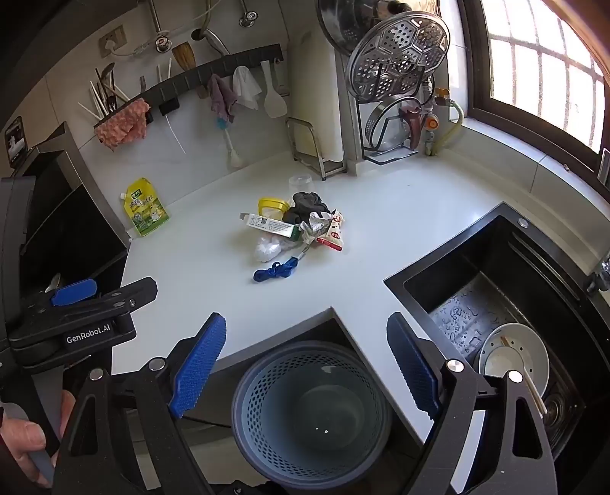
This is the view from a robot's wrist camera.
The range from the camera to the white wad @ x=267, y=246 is 438 millimeters.
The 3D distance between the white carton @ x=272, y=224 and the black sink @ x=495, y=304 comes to 607 millimeters.
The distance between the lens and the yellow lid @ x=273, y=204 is 471 millimeters.
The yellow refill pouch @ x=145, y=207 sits 633 millimeters from the camera.
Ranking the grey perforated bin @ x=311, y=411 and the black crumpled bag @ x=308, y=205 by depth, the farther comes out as the grey perforated bin.
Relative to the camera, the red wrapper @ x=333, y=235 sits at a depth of 404 millimeters.
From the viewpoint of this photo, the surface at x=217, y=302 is 413 millimeters away.
